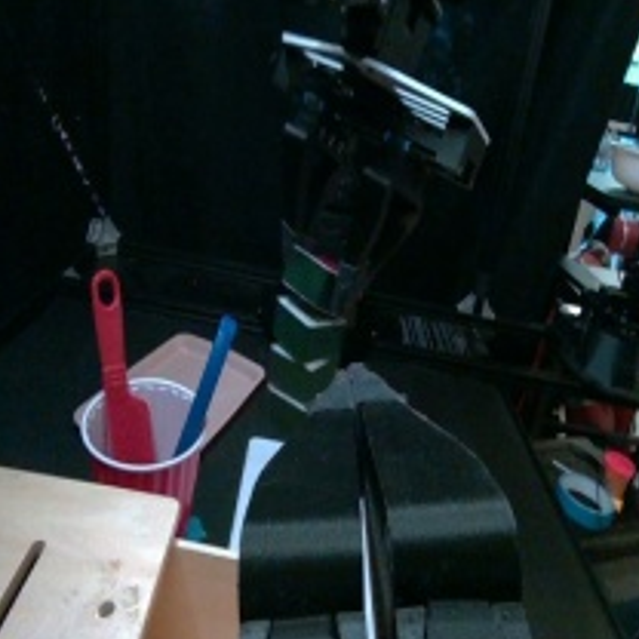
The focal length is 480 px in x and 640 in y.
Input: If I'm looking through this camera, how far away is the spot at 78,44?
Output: 79.5 cm.
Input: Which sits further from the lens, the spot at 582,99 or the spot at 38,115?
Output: The spot at 582,99.
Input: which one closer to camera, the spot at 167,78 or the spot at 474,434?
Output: The spot at 474,434.
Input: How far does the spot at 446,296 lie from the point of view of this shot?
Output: 112.0 cm.
